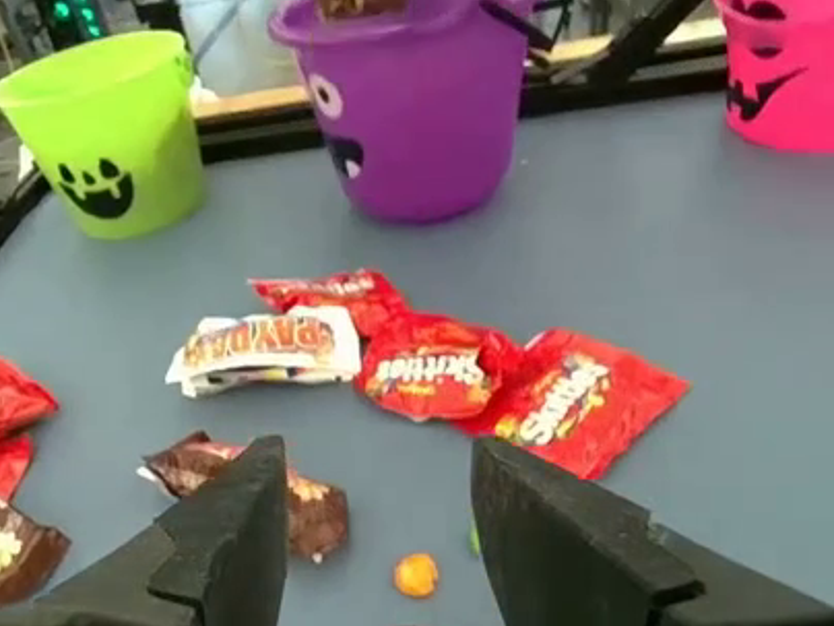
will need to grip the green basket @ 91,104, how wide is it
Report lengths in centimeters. 11.8 centimeters
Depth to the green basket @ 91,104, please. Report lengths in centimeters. 44.3 centimeters
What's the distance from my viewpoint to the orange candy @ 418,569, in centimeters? 24.9 centimeters
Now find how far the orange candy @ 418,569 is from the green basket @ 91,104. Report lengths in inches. 14.5 inches
